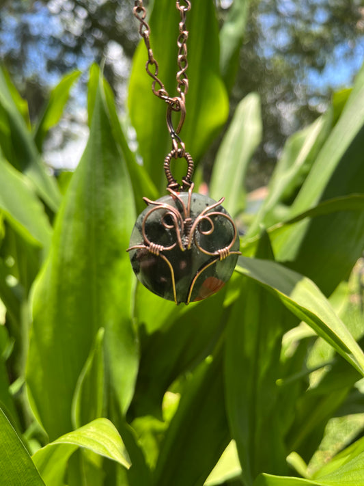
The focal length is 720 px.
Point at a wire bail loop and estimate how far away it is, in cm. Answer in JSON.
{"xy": [169, 173], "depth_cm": 20.8}
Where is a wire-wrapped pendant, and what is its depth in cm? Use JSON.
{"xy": [184, 247], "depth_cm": 19.2}
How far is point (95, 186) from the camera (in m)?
0.256
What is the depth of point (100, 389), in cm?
24.2
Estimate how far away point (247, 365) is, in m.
0.256
